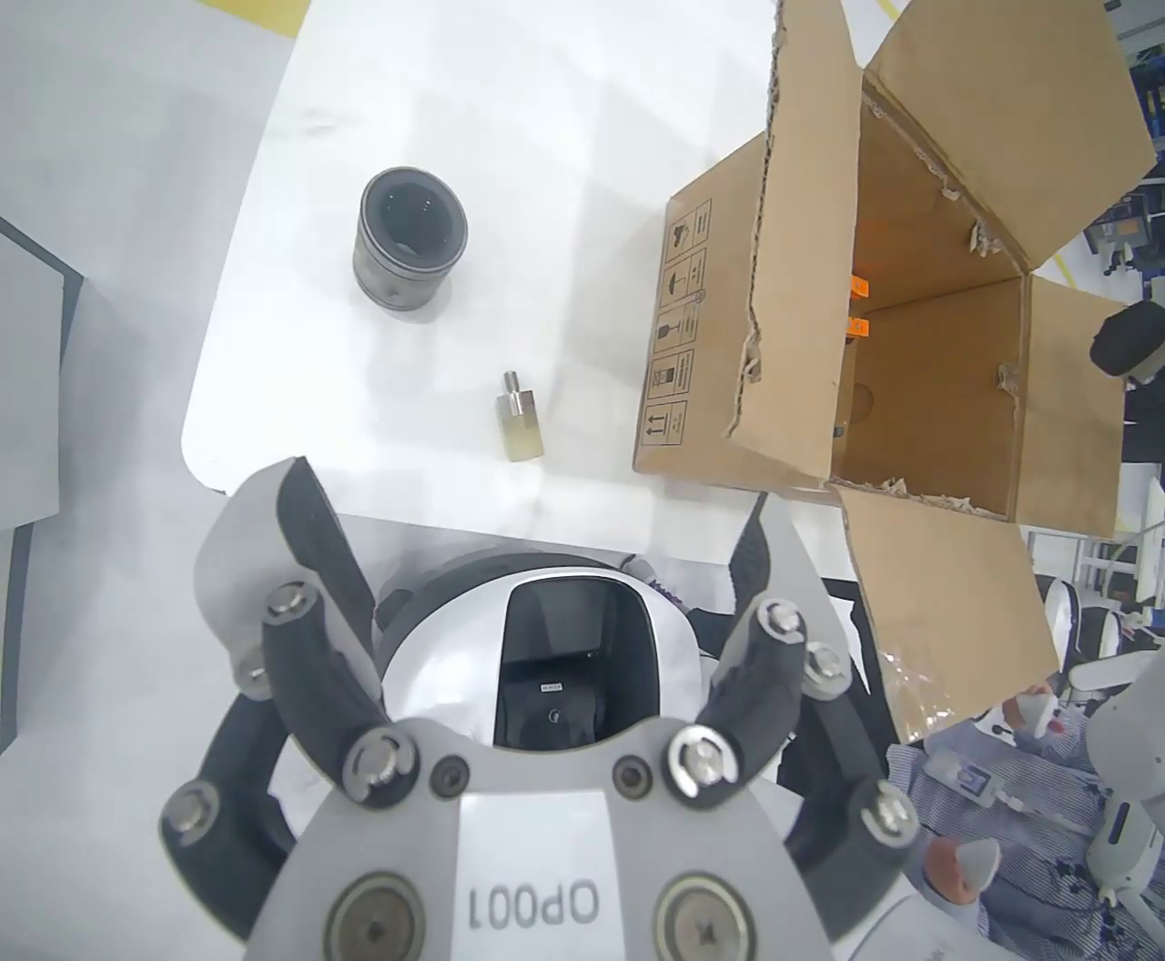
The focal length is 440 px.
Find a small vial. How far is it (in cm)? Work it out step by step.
Position in the image: (519, 422)
Edges: (509, 371), (525, 460)
Span in pixels = √((525 - 509)² + (460 - 371)²) = 90 px
Real span ≈ 6.2 cm
Distance = focal length · real span / span in pixels = 440 · 6.2 / 90 = 30.3 cm
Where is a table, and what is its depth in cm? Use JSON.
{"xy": [546, 136], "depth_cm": 31.2}
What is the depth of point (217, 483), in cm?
23.4
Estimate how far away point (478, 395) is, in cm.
30.0
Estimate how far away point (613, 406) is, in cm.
35.1
